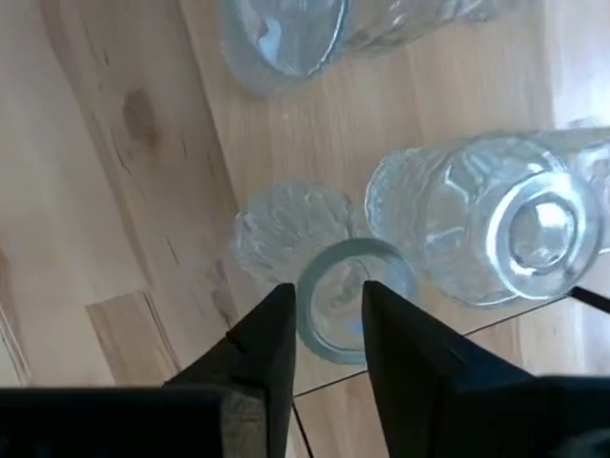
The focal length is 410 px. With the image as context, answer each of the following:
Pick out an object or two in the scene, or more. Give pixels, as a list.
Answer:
- wavy clear vase (282, 235)

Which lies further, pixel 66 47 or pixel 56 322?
pixel 56 322

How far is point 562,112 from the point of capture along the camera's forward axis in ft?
1.004

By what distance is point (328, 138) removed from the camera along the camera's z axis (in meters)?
0.221

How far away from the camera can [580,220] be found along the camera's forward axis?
0.487ft

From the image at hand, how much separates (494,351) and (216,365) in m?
0.326

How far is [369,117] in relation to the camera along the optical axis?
225mm

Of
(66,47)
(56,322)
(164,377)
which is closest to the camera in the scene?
(66,47)

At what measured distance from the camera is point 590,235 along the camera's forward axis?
15.0 cm

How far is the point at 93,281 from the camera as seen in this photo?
0.815 ft

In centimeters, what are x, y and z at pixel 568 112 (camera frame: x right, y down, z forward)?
(19.3, -8.5, 30.7)

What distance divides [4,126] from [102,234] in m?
0.078

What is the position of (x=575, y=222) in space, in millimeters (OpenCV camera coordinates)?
(95, -2, 148)

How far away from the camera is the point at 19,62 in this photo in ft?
0.714

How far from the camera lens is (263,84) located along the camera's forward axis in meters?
0.208

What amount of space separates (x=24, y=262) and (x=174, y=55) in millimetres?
150

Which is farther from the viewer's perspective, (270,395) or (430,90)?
(430,90)

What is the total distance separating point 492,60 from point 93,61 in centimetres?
22.4
